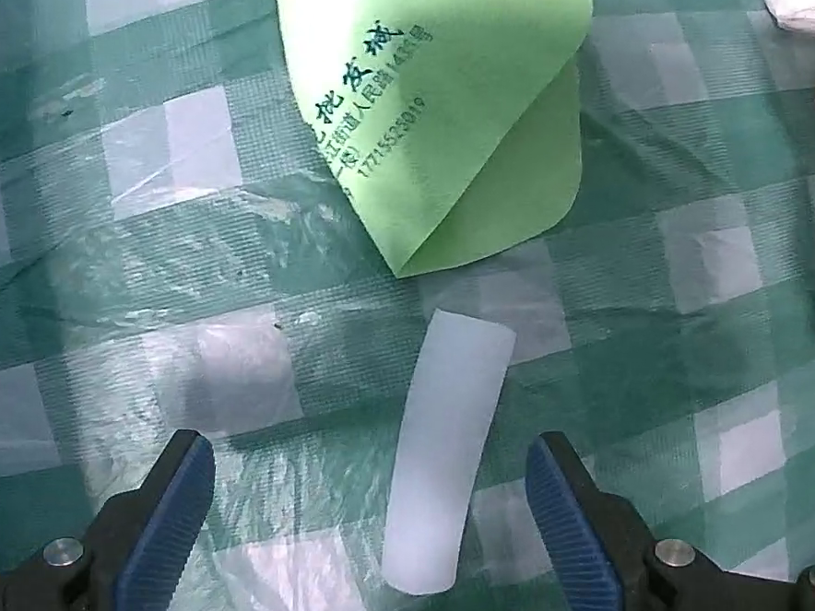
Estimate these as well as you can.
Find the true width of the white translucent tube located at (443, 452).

2.1 centimetres

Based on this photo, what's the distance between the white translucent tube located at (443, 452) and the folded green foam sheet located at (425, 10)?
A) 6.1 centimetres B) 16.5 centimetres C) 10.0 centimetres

C

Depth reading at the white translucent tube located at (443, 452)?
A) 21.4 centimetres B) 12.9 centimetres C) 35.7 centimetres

B

